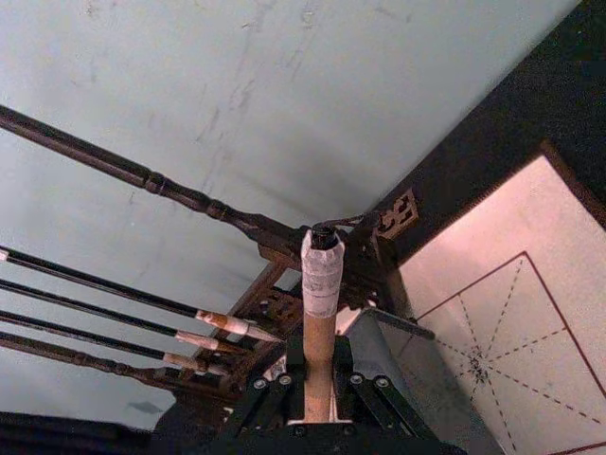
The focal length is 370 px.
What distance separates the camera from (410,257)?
0.31m

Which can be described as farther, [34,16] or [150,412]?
[150,412]

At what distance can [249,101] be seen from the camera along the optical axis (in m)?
0.31

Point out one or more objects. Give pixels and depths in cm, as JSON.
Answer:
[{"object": "handle", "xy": [318, 327], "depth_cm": 14.8}]

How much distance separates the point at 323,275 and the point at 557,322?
0.14 m

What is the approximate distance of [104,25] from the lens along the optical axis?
26.6cm

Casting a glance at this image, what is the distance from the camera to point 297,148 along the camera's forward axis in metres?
0.34

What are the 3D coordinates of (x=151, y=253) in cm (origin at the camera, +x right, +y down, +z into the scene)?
(-18.0, 3.1, 45.0)

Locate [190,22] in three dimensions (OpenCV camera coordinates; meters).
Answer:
(-0.079, -0.148, 0.266)

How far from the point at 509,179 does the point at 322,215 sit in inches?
7.79

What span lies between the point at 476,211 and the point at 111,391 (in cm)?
79.1

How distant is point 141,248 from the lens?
44.4cm

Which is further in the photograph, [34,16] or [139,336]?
[139,336]

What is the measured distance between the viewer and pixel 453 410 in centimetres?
19.5

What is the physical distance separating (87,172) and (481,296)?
360 mm

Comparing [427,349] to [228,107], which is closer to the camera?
[427,349]

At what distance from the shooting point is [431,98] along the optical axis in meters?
0.31

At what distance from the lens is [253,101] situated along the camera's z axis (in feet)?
1.02
